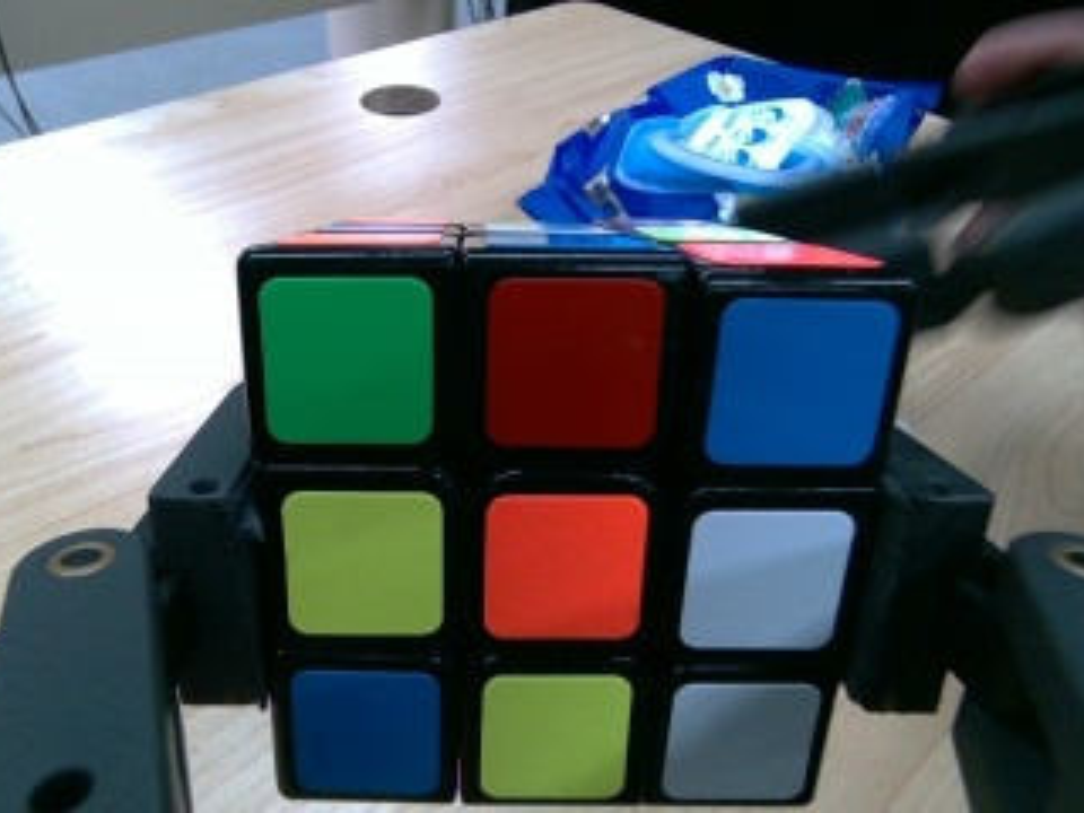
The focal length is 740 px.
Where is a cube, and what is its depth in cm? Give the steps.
Pixel: (567, 523)
Edges: (486, 567), (641, 567)
Apparent size = 641 - 486 = 155 px
True size ≈ 1.6 cm
Distance from the camera = focal length · true size / apparent size = 740 · 1.6 / 155 = 7.6 cm
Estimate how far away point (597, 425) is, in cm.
7.2
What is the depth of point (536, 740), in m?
0.079
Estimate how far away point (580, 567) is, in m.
0.075
